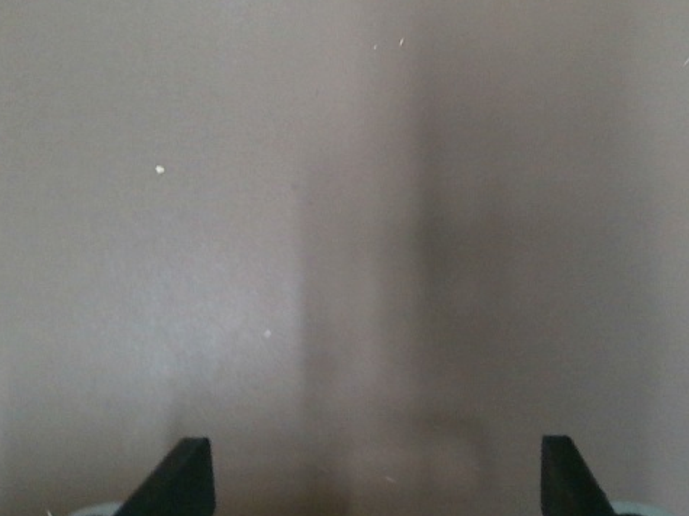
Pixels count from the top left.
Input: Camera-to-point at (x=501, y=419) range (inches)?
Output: 12.4in, roughly.
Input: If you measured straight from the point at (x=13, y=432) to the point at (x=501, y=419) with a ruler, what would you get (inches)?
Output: 10.3in
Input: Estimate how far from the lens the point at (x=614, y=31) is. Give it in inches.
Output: Estimated at 12.6in.
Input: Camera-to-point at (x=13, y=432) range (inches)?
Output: I'd say 12.0in.
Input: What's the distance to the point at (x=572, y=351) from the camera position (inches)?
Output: Looks like 12.5in.
